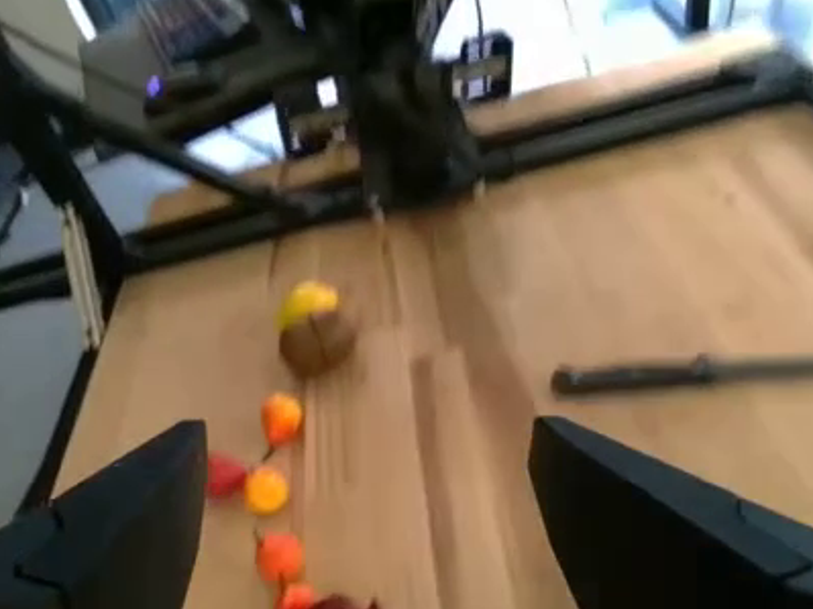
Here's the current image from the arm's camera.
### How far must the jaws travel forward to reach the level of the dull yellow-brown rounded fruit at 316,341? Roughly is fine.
41 centimetres

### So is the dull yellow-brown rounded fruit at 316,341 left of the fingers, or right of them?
Left

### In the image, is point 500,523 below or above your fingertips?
Below

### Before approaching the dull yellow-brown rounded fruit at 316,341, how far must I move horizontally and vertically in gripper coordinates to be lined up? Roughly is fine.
Left by 1 centimetre, down by 14 centimetres

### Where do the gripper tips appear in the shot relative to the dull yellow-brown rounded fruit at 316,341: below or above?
Below

